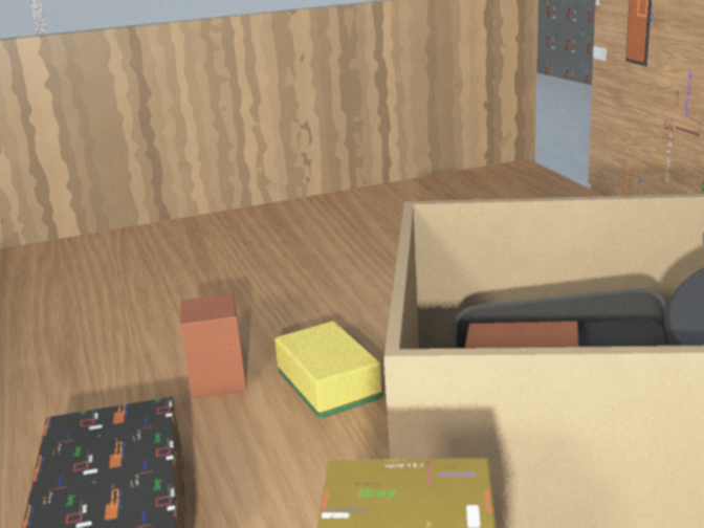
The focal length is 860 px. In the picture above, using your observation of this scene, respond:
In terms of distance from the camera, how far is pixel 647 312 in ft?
2.02

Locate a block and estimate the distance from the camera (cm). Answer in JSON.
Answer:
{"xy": [212, 345], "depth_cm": 76.3}

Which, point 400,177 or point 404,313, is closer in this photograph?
point 404,313

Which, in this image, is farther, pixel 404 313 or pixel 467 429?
pixel 404 313

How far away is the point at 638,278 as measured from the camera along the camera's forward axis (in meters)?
0.72

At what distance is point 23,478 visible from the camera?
0.69 m

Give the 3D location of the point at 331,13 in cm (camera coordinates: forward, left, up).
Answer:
(119.5, 2.8, 34.7)

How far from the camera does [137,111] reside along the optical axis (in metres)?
1.16

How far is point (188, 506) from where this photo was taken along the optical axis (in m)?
0.64

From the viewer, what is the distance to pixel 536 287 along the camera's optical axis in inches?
28.82

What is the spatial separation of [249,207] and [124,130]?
8.05 inches

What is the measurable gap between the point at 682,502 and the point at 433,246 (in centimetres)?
29.9

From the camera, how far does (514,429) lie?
19.49 inches

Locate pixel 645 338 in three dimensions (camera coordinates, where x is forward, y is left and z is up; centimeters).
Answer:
(61.2, -21.0, -5.4)

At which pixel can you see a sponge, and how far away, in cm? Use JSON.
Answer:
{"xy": [328, 369], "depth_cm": 73.9}

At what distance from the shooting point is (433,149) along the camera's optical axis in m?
1.32

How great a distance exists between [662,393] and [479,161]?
91.0cm

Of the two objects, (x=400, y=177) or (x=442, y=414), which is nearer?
(x=442, y=414)

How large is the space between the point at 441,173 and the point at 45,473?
87.2cm
